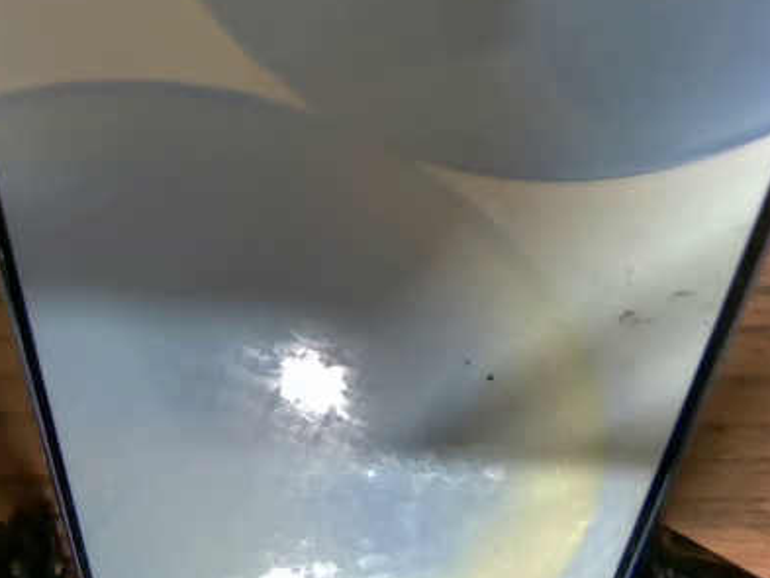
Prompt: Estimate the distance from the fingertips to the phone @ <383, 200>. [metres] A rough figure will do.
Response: 0.06 metres

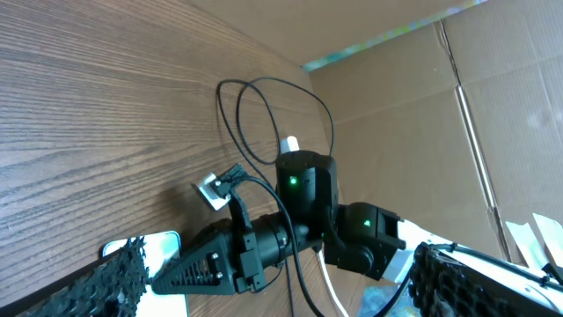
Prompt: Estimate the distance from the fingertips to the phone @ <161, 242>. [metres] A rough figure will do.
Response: 0.27 metres

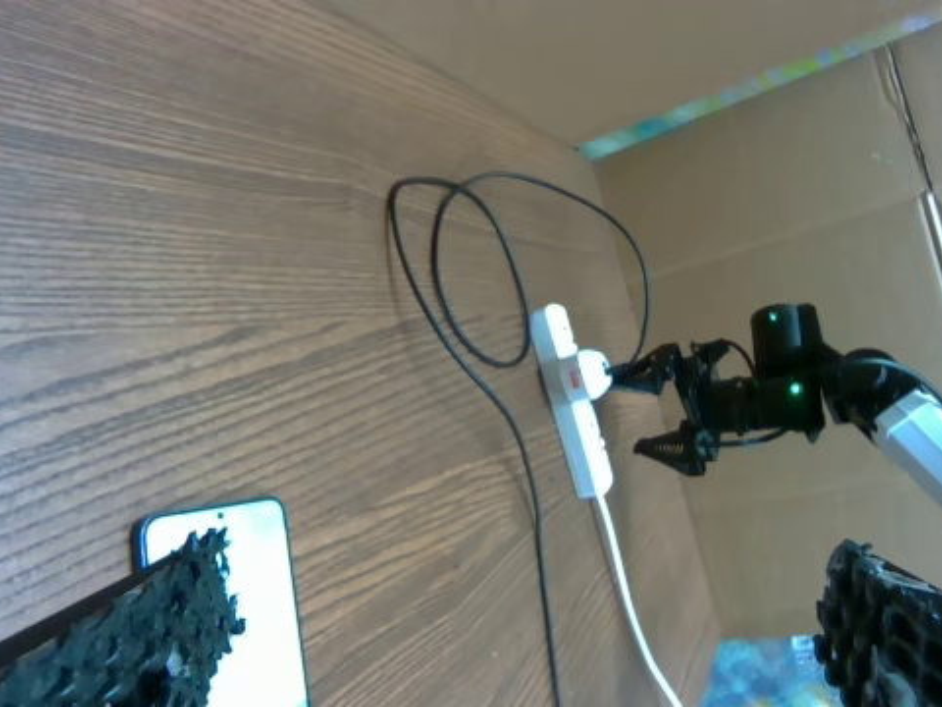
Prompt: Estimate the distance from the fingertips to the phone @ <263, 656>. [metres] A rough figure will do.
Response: 0.26 metres

